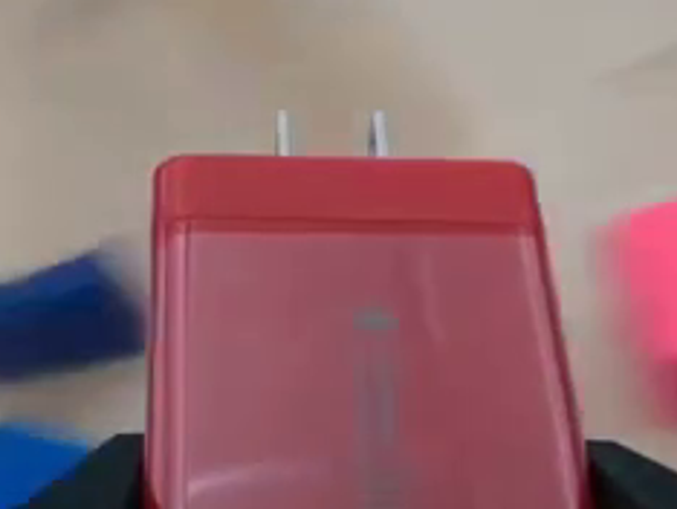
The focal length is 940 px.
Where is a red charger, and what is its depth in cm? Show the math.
Position in the image: (368, 467)
Edges: (148, 423), (577, 423)
Apparent size = 577 - 148 = 429 px
Actual size ≈ 4.2 cm
Distance from the camera = focal length × actual size / apparent size = 940 × 4.2 / 429 = 9.2 cm
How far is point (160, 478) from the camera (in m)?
0.088
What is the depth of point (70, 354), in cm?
27.6
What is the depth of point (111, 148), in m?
0.334
